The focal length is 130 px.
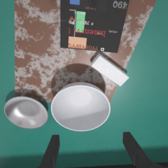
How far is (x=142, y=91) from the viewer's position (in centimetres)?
43.5

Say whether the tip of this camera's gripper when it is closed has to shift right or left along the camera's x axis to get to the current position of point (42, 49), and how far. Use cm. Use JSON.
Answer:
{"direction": "left", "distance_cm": 12.6}

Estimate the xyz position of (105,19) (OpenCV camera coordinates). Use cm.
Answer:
(5.1, -15.6, 30.8)

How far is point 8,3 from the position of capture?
0.311 m

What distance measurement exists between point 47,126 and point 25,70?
0.245 metres

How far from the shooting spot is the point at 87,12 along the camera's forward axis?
0.987 ft

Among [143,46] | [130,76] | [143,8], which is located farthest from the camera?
[130,76]

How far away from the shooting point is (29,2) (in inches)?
12.18

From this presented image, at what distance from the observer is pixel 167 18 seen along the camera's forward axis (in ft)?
1.068

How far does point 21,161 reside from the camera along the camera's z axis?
641mm

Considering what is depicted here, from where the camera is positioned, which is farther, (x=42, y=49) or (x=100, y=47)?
(x=42, y=49)

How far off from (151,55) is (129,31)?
0.099m

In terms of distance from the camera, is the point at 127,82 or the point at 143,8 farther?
the point at 127,82

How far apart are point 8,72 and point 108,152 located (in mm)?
542

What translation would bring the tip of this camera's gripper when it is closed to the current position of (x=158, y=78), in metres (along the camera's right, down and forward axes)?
(0.229, -0.080, 0.263)

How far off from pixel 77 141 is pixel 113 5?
51.8 cm

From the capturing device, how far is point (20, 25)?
33.5 centimetres

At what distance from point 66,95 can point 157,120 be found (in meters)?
0.370

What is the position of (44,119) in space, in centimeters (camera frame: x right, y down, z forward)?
(-14.5, 13.2, 47.1)

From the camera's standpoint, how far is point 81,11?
0.301 metres

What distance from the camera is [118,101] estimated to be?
0.456 m

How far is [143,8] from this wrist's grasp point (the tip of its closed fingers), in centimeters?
32.9

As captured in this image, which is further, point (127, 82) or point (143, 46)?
point (127, 82)

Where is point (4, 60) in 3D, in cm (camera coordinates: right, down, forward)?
(-23.8, -7.0, 38.2)

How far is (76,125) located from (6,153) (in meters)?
0.428

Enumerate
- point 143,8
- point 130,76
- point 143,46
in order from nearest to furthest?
point 143,8, point 143,46, point 130,76
